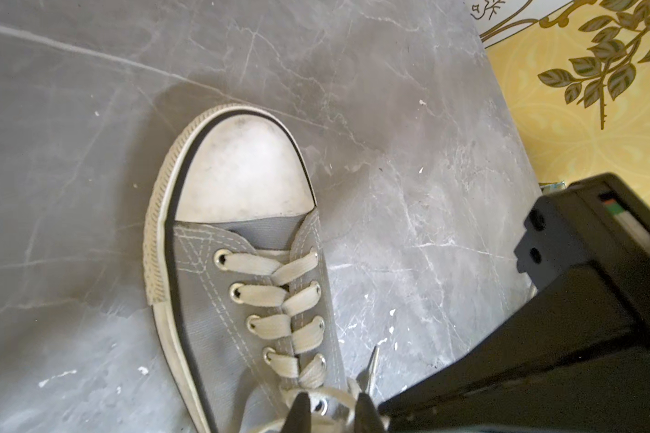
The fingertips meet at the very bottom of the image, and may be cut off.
**The gripper must shift which way to line up with the sneaker near column 247, row 279, left or right? Tell me briefly.**
Should be left.

**After a 1.9cm push forward along its pointing axis, is the end effector still shy of the shoe near column 200, row 311? (Y/N)**
Y.

**how far is the shoe near column 200, row 311 off the gripper centerline, left or right? In cm, please. Tell me briefly.**
5.7cm to the left, more or less.

**Robot, how far up or down in your own frame do you need to shift to line up with the sneaker near column 247, row 279? In cm, please. Answer in a sentence.**
Offset is 0.8cm up.

**Along the gripper's forward direction, how far do the fingertips have left to the sneaker near column 247, row 279? In cm, please. Tell me briefly.**
5.5cm in the pointing direction.

